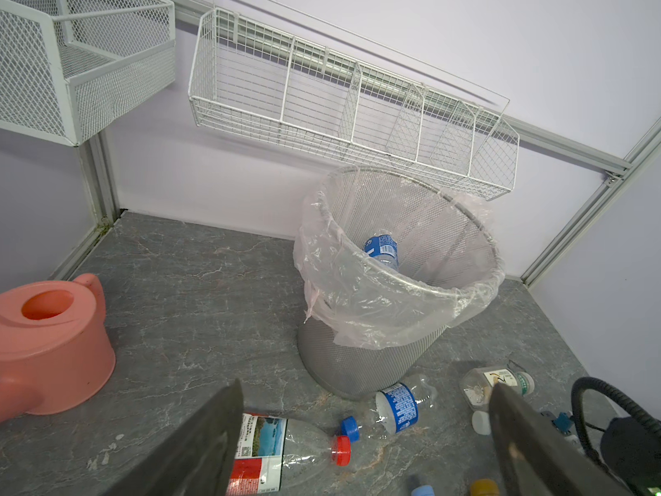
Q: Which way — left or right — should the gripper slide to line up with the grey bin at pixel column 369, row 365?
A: right
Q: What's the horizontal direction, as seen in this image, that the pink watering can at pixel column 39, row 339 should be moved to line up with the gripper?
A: right
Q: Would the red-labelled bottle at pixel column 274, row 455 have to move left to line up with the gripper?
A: no
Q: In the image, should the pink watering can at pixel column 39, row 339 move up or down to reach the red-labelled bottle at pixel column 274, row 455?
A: down
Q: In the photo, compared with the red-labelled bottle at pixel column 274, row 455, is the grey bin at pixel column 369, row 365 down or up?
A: up
